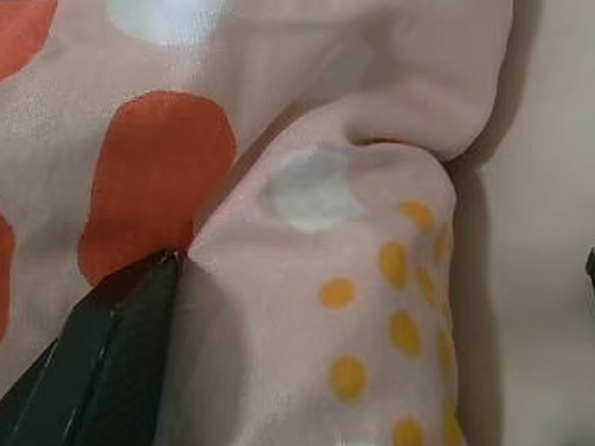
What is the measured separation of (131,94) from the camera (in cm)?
9.9

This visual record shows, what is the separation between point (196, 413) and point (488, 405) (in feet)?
0.199

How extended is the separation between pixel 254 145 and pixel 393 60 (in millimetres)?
30

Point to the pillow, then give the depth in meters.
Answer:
(355,297), 0.101 meters

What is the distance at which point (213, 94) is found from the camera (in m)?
0.103

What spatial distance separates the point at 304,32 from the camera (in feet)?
0.348

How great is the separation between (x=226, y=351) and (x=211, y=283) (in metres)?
0.011

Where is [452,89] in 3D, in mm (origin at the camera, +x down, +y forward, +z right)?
(-26, 125, 30)

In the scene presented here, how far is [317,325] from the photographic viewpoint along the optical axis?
9.9cm

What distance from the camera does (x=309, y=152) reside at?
4.18 inches

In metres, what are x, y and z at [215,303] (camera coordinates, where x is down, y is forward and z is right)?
(0.012, 0.102, -0.012)

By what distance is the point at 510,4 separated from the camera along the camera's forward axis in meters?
0.139

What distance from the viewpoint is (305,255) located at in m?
0.105

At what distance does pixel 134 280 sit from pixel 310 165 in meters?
0.033

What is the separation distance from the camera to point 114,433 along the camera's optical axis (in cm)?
8.1
